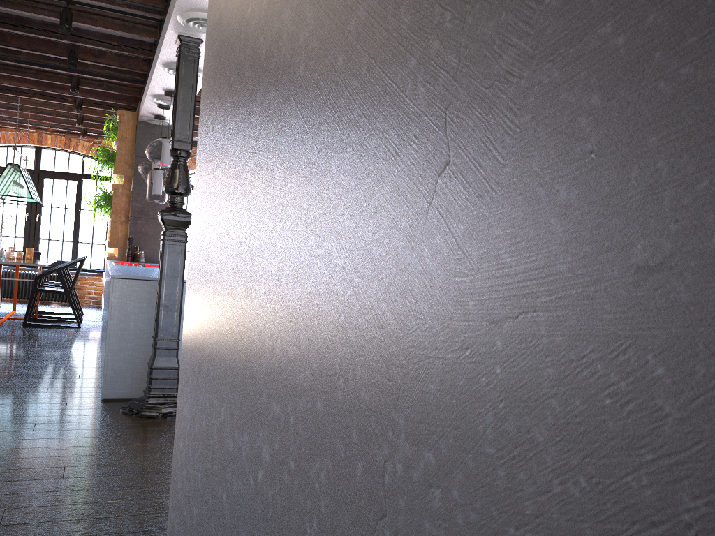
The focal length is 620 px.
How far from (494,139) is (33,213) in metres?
10.6

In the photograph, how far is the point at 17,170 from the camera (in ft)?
23.4

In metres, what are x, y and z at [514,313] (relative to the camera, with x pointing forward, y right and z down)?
(0.47, 0.12, 0.03)

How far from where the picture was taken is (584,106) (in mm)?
417

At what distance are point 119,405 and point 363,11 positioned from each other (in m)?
3.78

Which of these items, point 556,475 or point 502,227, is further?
point 502,227

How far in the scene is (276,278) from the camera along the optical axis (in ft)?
3.62

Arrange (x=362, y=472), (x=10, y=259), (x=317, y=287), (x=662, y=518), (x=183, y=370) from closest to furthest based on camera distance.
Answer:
(x=662, y=518) → (x=362, y=472) → (x=317, y=287) → (x=183, y=370) → (x=10, y=259)

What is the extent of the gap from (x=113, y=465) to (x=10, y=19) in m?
3.67

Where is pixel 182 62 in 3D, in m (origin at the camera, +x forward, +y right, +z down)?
(3.91, -1.10, -1.32)

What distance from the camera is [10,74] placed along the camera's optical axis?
240 inches

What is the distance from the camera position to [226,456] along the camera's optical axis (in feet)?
4.57

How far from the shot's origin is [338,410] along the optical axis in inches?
31.0

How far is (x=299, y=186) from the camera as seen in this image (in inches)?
40.0

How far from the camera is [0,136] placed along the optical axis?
31.2ft

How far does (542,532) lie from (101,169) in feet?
24.5

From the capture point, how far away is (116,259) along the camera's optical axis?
23.0ft

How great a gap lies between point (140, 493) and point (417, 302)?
245 cm

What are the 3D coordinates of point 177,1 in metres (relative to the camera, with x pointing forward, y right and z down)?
(3.41, -0.99, -1.49)

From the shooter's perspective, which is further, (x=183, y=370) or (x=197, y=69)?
(x=197, y=69)

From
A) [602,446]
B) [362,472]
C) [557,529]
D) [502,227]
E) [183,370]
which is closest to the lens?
[602,446]

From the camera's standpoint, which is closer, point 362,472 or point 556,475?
point 556,475

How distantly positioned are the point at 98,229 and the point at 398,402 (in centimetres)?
4747
